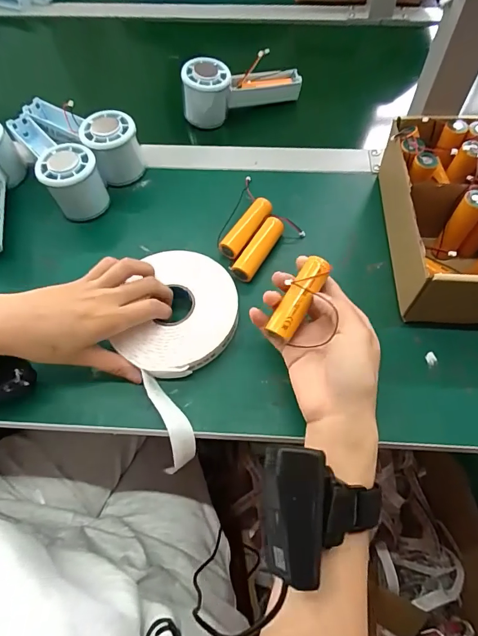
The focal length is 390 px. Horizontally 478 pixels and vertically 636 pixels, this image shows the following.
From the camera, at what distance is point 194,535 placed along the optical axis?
1.546 ft

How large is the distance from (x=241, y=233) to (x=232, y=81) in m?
0.219

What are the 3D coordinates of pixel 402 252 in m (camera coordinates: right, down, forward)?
(0.209, -0.085, 0.491)

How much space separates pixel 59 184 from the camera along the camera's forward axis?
380 mm

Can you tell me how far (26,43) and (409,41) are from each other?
0.674 m

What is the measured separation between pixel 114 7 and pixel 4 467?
0.719m

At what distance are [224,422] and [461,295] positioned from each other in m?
0.219

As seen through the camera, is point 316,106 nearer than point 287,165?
No

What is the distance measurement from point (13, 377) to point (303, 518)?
0.789ft

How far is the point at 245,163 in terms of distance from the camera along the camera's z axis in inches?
18.23

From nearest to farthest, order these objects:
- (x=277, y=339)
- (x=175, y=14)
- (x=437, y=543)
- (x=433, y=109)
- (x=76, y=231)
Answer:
(x=277, y=339), (x=433, y=109), (x=76, y=231), (x=175, y=14), (x=437, y=543)

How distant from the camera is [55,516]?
0.434m

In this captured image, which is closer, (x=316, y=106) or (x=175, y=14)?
(x=175, y=14)

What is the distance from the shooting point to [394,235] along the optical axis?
48.9 centimetres

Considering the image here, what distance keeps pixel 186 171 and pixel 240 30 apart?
0.354 m

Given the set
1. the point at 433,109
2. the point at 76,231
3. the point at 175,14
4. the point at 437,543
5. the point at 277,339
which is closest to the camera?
the point at 277,339

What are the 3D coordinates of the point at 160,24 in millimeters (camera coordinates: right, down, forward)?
(-130, -489, 637)

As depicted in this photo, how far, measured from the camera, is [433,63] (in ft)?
1.117

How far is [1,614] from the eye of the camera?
0.676 ft

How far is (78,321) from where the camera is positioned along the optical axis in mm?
304

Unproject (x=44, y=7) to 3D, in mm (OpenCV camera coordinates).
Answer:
(-327, -523, 650)

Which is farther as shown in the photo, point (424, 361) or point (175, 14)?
point (175, 14)

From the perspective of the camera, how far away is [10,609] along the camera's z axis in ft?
0.685
